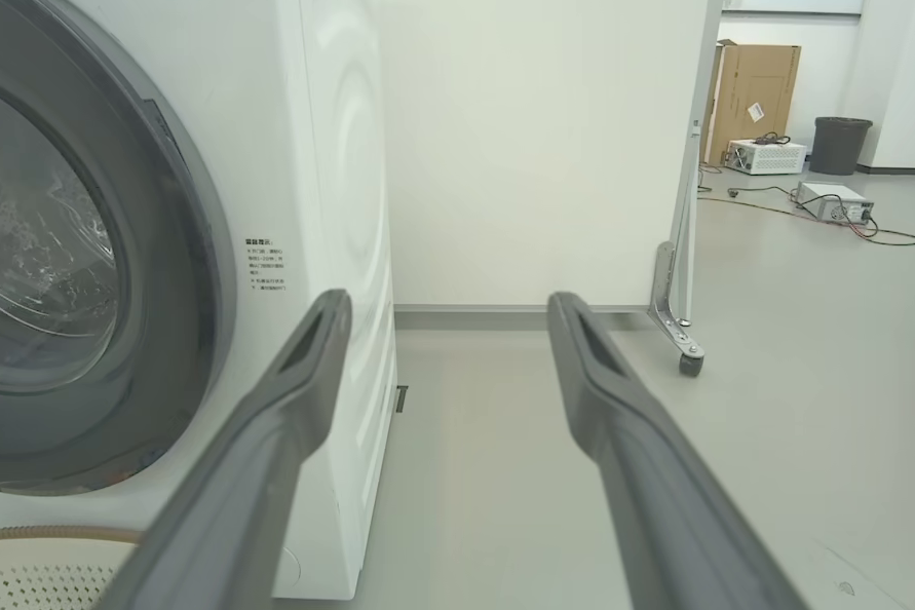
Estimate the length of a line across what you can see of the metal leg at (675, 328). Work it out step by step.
Real size: about 24.7 cm
Opposite edges: (656, 257), (687, 373)
Size in the image = sqrt((687 - 656)^2 + (373 - 257)^2) = 120 px
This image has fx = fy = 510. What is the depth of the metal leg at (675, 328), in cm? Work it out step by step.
Depth = focal length * real size / size in the image = 510 * 24.7 / 120 = 105.0 cm
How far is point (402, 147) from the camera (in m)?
0.974
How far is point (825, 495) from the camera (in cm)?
69.9
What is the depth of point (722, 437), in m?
0.820
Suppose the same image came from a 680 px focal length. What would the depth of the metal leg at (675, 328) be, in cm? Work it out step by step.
Depth = focal length * real size / size in the image = 680 * 24.7 / 120 = 140.0 cm
